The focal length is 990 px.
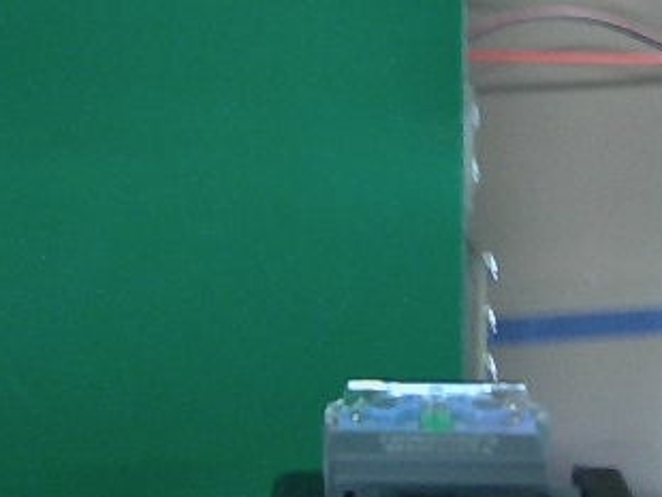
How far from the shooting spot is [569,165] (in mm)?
312

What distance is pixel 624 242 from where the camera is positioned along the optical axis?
0.32m

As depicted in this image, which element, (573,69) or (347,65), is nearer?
(347,65)

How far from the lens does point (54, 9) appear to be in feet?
0.71

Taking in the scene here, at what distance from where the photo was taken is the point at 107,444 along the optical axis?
0.25 m

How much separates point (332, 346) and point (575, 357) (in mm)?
118

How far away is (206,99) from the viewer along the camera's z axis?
0.23m

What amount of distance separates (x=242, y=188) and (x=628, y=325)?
15.9cm

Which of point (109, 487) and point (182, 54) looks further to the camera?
point (109, 487)

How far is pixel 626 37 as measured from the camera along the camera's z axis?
11.84 inches

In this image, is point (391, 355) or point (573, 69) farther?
point (573, 69)

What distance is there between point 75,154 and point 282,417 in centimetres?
8.2

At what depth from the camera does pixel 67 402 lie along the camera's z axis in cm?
24.6

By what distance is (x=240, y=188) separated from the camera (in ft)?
0.77

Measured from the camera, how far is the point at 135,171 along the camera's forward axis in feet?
0.76

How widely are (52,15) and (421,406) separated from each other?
0.397ft

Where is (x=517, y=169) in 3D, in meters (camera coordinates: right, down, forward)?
(0.059, -0.025, 0.311)

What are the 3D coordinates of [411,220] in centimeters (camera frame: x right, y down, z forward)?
(1.9, -0.7, 23.7)

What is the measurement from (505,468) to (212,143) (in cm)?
11.0

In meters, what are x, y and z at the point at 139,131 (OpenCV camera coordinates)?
(-0.044, -0.027, 0.227)

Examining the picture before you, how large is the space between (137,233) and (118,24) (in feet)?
0.16

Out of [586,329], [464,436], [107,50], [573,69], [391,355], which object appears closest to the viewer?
[464,436]

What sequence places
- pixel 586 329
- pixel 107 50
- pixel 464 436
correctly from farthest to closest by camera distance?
pixel 586 329
pixel 107 50
pixel 464 436
